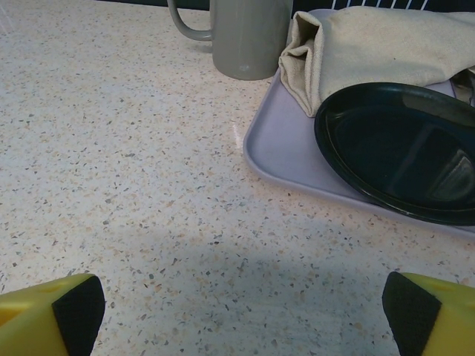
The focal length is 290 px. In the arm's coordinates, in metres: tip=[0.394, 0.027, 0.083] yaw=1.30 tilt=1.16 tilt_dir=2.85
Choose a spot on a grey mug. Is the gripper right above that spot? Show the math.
Grey mug: pixel (248, 33)
Where the gripper would land: (236, 340)
Error right in the picture ~ 0.009 m
Error up in the picture ~ 0.237 m
Picture right, in the arm's axes = (cos(yaw), sin(yaw)) = (cos(1.30), sin(1.30)) = (0.267, 0.964)
Picture up, in the arm's axes = (-sin(yaw), cos(yaw)) = (-0.964, 0.267)
Move = error right * picture right + error up * picture up = 0.009 * (0.267, 0.964) + 0.237 * (-0.964, 0.267) = (-0.226, 0.072) m
New position = tip + move = (0.394, 0.027) + (-0.226, 0.072) = (0.168, 0.099) m
Length of the move = sqrt((-0.226)**2 + 0.072**2) = 0.237 m
Lined up (within 0.02 m)? 0.237 >= 0.02, so no
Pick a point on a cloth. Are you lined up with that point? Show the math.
Cloth: pixel (358, 44)
Where the gripper would land: (236, 340)
Error right in the picture ~ 0.125 m
Error up in the picture ~ 0.265 m
Picture right, in the arm's axes = (cos(yaw), sin(yaw)) = (cos(1.30), sin(1.30)) = (0.267, 0.964)
Picture up, in the arm's axes = (-sin(yaw), cos(yaw)) = (-0.964, 0.267)
Move = error right * picture right + error up * picture up = 0.125 * (0.267, 0.964) + 0.265 * (-0.964, 0.267) = (-0.222, 0.191) m
New position = tip + move = (0.394, 0.027) + (-0.222, 0.191) = (0.172, 0.218) m
Length of the move = sqrt((-0.222)**2 + 0.191**2) = 0.293 m
Lined up (within 0.02 m)? 0.293 >= 0.02, so no
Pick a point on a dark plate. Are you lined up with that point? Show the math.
Dark plate: pixel (398, 140)
Where the gripper would land: (236, 340)
Error right in the picture ~ 0.126 m
Error up in the picture ~ 0.137 m
Picture right, in the arm's axes = (cos(yaw), sin(yaw)) = (cos(1.30), sin(1.30)) = (0.267, 0.964)
Picture up, in the arm's axes = (-sin(yaw), cos(yaw)) = (-0.964, 0.267)
Move = error right * picture right + error up * picture up = 0.126 * (0.267, 0.964) + 0.137 * (-0.964, 0.267) = (-0.098, 0.158) m
New position = tip + move = (0.394, 0.027) + (-0.098, 0.158) = (0.296, 0.185) m
Length of the move = sqrt((-0.098)**2 + 0.158**2) = 0.186 m
Lined up (within 0.02 m)? 0.186 >= 0.02, so no
